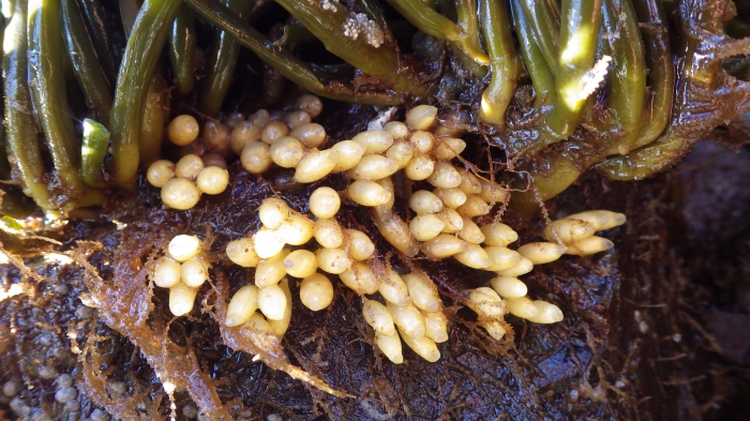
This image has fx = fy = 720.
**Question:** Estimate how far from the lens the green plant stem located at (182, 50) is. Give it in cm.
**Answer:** 11.6

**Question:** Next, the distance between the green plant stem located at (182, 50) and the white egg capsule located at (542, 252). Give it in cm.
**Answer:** 6.8

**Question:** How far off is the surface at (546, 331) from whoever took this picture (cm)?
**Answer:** 12.7

